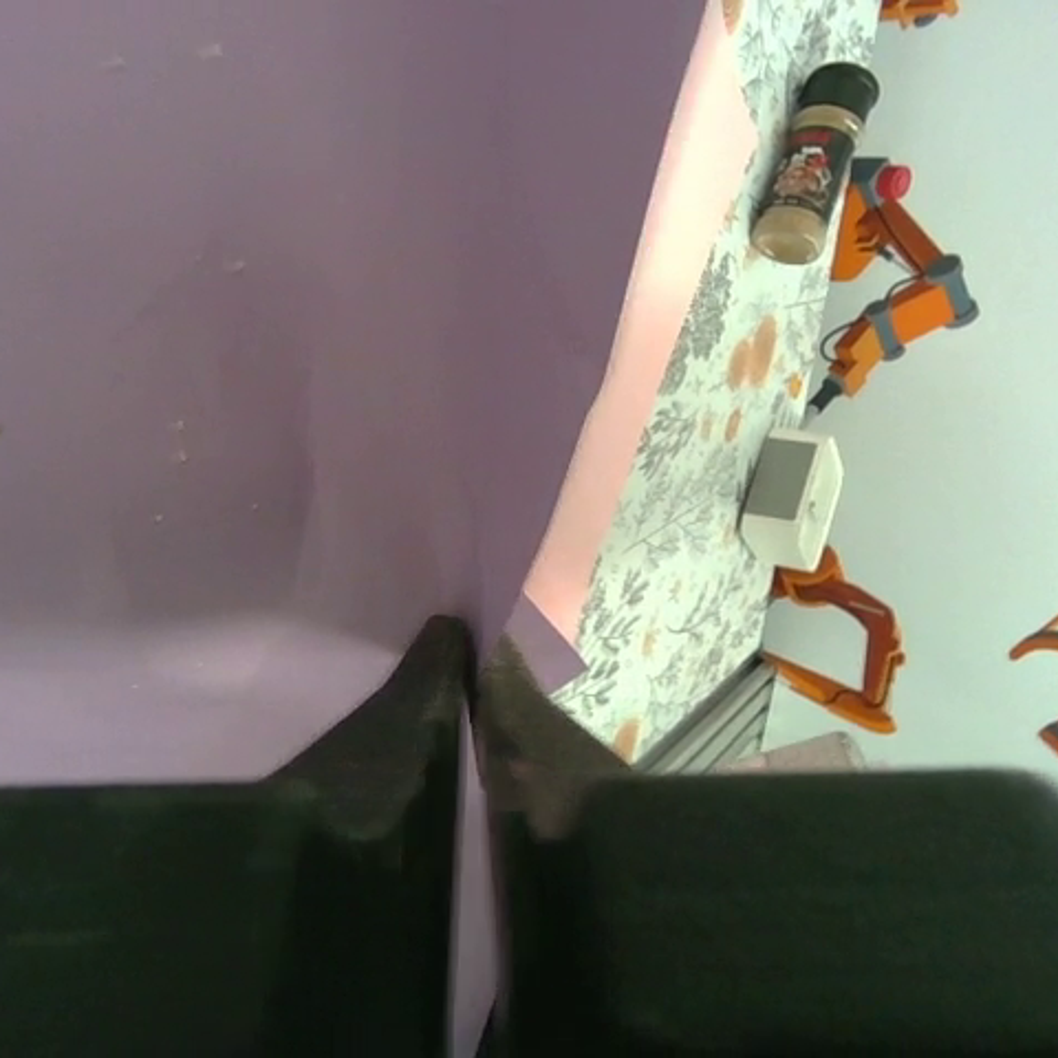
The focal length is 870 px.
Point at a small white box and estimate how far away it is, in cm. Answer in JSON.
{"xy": [794, 490], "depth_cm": 57.9}
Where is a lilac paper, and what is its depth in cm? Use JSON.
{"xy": [192, 318], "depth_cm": 20.3}
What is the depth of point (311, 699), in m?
0.236
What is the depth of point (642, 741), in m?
0.549
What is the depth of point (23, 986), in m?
0.029
